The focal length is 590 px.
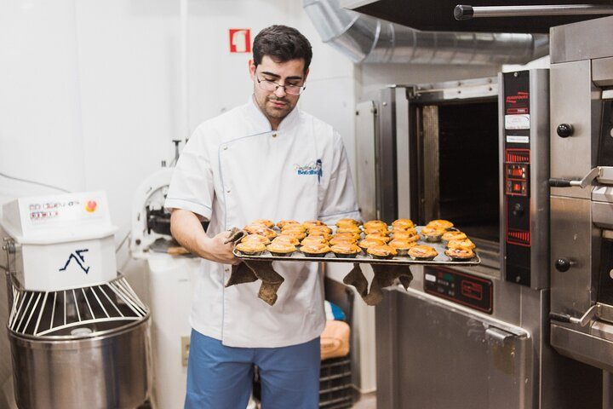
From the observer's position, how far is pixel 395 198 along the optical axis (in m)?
2.36

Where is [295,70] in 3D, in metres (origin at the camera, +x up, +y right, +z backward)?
(0.41, -0.04, -1.81)

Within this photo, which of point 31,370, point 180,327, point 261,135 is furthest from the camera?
point 180,327

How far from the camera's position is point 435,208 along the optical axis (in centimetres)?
229

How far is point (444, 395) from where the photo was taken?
2119 mm

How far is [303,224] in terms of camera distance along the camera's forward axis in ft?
5.91

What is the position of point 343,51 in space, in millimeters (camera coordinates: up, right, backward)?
(744, 180, -2879)

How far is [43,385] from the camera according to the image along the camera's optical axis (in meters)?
2.33

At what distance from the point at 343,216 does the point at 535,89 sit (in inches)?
29.3

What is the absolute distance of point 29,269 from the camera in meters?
2.38

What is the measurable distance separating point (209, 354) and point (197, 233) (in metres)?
0.42

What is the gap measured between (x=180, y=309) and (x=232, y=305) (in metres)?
0.97

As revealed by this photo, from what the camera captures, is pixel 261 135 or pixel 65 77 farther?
pixel 65 77

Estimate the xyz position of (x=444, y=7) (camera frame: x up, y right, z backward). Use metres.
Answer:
(0.68, 0.48, -2.04)

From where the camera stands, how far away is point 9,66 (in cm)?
268

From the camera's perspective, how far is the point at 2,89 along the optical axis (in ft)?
8.75

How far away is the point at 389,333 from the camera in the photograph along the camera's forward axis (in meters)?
2.36

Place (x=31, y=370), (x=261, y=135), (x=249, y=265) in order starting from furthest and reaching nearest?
(x=31, y=370) > (x=261, y=135) > (x=249, y=265)

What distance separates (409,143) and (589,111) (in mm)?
775

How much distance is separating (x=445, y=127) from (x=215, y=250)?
111 cm

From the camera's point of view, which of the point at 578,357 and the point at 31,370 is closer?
the point at 578,357

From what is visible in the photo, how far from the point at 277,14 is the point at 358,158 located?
47.1 inches

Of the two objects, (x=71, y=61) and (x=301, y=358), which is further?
(x=71, y=61)
